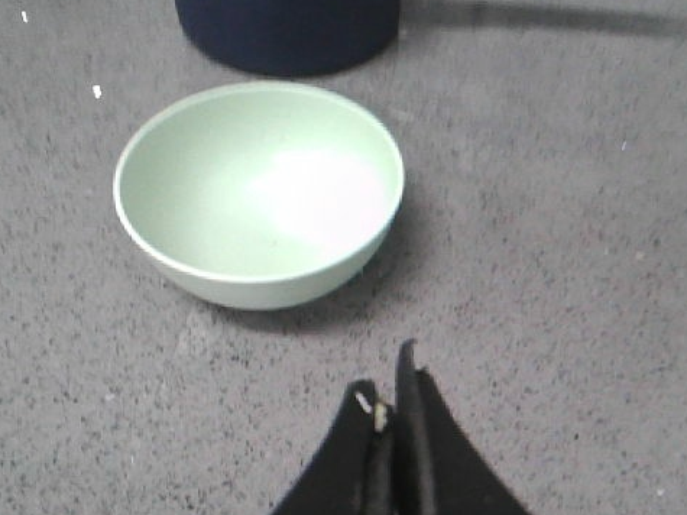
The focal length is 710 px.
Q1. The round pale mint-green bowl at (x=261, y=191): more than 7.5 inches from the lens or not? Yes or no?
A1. Yes

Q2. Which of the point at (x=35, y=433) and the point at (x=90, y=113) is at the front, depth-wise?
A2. The point at (x=35, y=433)

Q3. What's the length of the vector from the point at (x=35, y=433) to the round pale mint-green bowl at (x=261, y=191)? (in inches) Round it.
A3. 6 inches

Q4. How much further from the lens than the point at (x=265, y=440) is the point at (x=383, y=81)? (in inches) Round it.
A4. 6 inches

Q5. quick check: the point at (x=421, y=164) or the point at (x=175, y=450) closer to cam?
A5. The point at (x=175, y=450)

